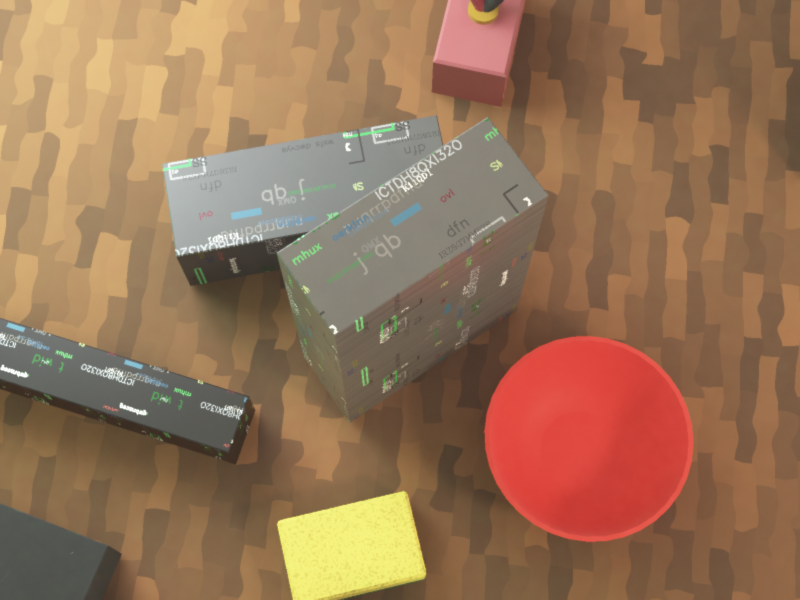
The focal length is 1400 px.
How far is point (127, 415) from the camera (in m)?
0.927
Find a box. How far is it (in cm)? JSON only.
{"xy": [280, 193], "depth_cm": 94.9}
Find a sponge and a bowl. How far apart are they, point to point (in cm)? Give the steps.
Sponge: pixel (352, 549), depth ~ 91.9 cm
Bowl: pixel (588, 438), depth ~ 96.3 cm
Gap in the image plane ~ 17.5 cm
Depth gap = 96.3 - 91.9 = 4.4 cm
Total distance = sqrt(gap in the image plane**2 + depth gap**2) = sqrt(17.5**2 + 4.4**2) = 18.0 cm
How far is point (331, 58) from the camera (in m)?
1.052
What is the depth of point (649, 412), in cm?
95.2
